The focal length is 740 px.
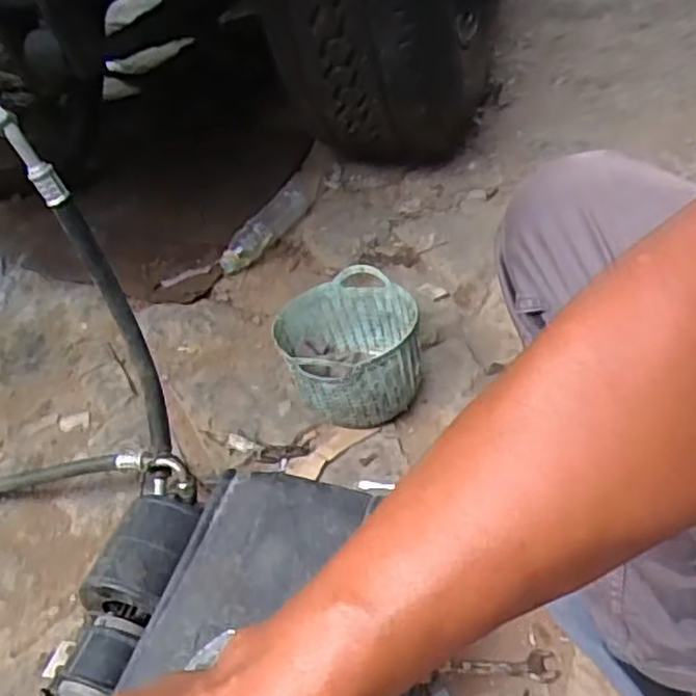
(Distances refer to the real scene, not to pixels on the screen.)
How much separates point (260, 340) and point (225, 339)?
51 millimetres

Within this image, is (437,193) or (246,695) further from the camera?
(437,193)

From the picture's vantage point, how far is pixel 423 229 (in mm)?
1238

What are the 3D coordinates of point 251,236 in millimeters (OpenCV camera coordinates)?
(-157, -182, 1210)

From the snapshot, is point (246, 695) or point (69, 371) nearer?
point (246, 695)

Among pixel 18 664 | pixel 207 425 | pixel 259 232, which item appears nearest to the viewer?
pixel 18 664

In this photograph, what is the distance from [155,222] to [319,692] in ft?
3.790

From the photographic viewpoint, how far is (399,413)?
962mm

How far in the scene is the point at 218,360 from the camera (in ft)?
3.533

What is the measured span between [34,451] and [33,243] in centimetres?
45.1

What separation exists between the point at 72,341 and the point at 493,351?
63.2cm

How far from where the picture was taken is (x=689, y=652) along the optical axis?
57.9 centimetres

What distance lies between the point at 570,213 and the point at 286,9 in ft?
2.157

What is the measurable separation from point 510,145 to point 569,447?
125.3 centimetres

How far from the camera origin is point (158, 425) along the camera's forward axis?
0.826 m

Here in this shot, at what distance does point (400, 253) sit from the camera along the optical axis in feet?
3.971

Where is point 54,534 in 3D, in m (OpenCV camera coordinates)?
(-0.351, 0.223, 0.888)

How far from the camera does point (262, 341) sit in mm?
1105

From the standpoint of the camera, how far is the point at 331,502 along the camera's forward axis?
2.258ft

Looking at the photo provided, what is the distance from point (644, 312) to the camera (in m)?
0.236

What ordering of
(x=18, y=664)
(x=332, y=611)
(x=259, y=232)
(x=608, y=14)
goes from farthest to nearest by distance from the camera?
(x=608, y=14)
(x=259, y=232)
(x=18, y=664)
(x=332, y=611)

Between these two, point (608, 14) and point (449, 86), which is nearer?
point (449, 86)

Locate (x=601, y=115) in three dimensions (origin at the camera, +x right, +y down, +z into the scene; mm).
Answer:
(491, -449, 1436)
